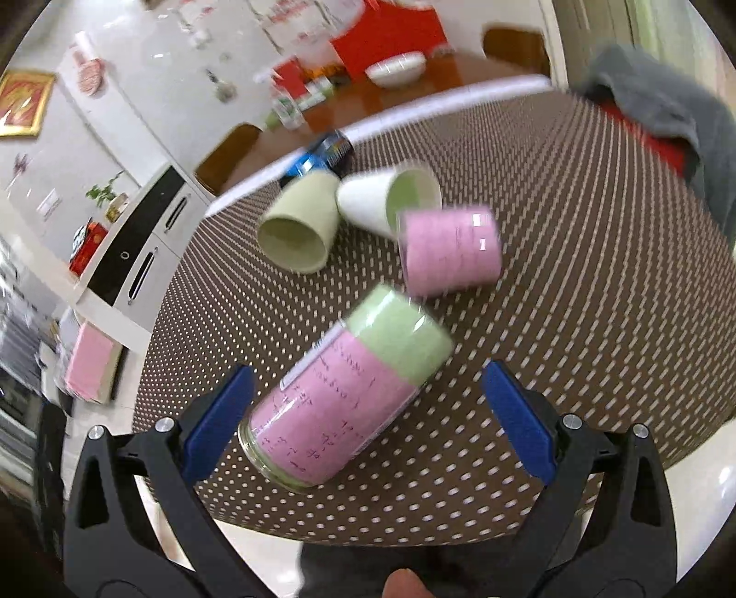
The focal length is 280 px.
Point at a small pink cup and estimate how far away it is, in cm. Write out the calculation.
Position in the image: (451, 250)
Edges: (400, 254), (502, 247)
Size in the image = sqrt((502 - 400)^2 + (254 - 247)^2) = 102 px
Actual size ≈ 7.1 cm
Distance = focal length * actual size / size in the image = 280 * 7.1 / 102 = 19.5 cm
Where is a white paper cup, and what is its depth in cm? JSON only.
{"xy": [371, 200], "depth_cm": 23.7}
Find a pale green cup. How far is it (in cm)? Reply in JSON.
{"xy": [295, 231], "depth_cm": 30.5}
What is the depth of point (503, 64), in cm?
51.1
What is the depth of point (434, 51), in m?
0.773
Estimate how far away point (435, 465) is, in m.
0.151
